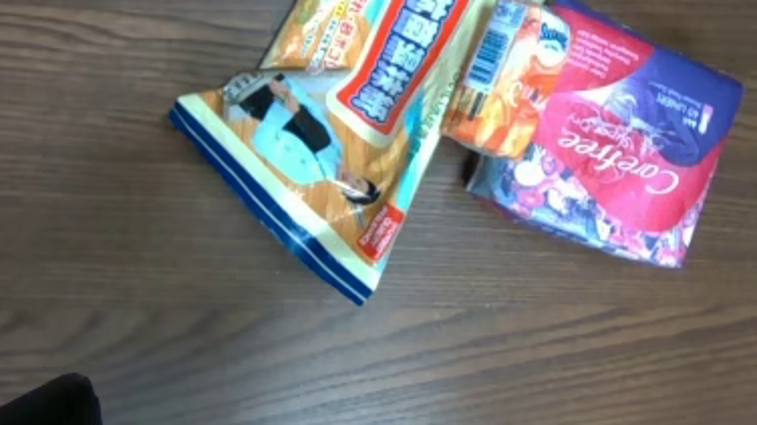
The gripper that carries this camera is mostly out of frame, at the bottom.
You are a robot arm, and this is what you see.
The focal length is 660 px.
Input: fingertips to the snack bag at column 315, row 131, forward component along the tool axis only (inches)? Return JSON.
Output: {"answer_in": 9.4}
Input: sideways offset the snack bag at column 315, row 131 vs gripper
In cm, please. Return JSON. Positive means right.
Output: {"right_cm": -5.9}
